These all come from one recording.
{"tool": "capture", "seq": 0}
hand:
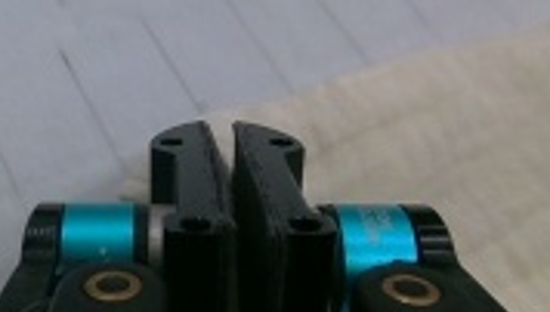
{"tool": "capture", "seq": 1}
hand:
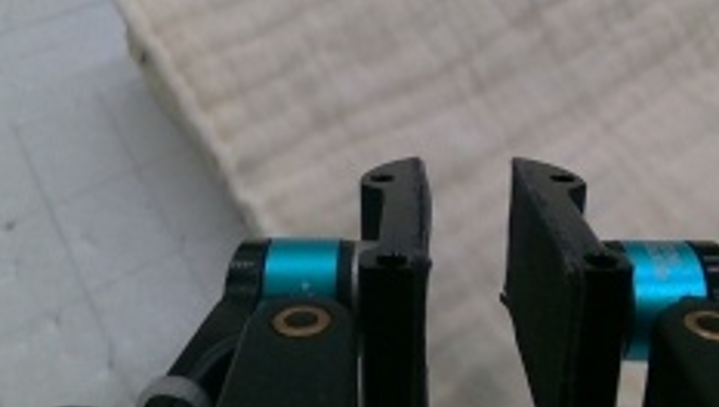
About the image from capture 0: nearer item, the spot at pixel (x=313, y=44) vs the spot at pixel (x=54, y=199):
The spot at pixel (x=54, y=199).
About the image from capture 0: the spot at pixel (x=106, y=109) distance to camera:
12.9 cm.
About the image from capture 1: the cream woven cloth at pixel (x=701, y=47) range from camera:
17.5 cm.
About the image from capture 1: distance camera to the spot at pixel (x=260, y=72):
15.2 cm.
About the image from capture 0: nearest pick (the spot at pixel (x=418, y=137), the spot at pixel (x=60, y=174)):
The spot at pixel (x=60, y=174).
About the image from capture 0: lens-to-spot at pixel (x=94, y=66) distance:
13.4 cm.
